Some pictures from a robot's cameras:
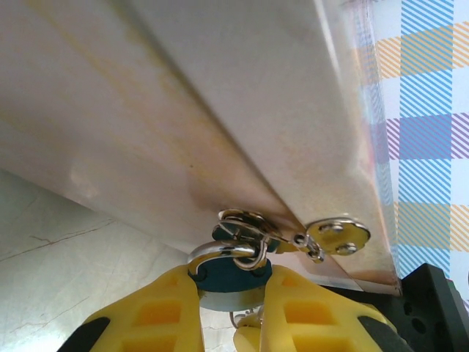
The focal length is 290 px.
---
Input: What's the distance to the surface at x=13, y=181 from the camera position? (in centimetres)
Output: 9.4
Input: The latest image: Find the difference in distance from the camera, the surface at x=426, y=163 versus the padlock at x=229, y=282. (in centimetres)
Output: 49.2
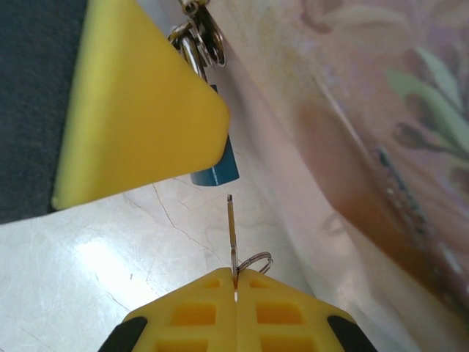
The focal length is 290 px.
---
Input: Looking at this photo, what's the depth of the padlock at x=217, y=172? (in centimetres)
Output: 7.2
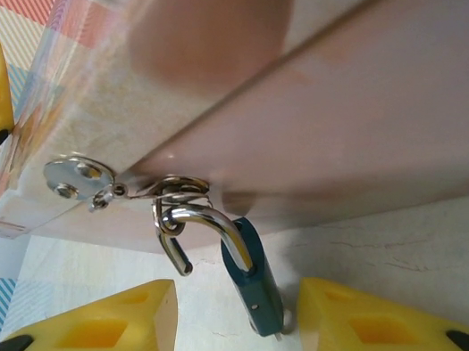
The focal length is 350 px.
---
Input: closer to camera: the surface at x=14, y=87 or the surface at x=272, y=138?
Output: surface at x=272, y=138
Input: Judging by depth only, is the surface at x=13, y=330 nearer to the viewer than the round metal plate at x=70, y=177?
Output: No
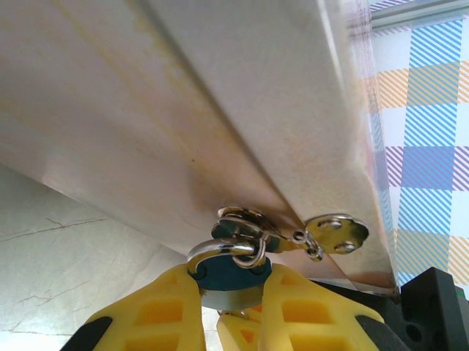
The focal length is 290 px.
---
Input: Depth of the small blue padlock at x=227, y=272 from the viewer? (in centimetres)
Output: 8.2
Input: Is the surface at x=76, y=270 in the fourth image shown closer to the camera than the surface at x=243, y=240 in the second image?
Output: Yes
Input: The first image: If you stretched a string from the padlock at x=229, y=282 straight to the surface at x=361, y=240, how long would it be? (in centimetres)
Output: 3.8
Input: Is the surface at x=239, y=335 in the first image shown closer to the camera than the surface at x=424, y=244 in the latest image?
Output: Yes
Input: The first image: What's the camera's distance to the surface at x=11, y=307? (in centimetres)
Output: 9.4
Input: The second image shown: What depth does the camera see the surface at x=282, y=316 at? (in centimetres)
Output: 7.1
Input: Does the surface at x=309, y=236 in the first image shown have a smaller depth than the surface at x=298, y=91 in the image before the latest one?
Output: No
